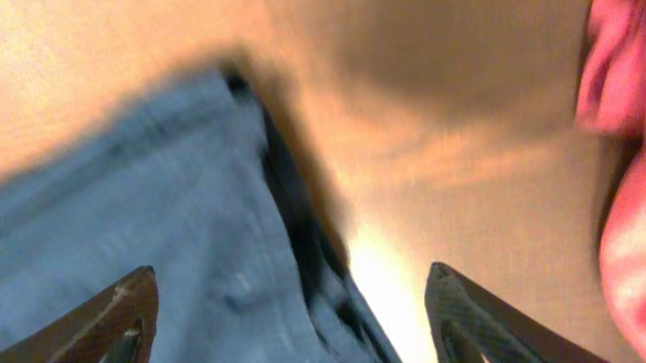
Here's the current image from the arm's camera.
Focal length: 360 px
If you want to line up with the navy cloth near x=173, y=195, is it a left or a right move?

Left.

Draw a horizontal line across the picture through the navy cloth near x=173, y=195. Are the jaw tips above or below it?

Below.

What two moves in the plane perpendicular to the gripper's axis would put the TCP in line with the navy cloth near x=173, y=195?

0.078 m left; 0.048 m down.

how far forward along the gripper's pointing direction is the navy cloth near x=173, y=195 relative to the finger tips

0.136 m.

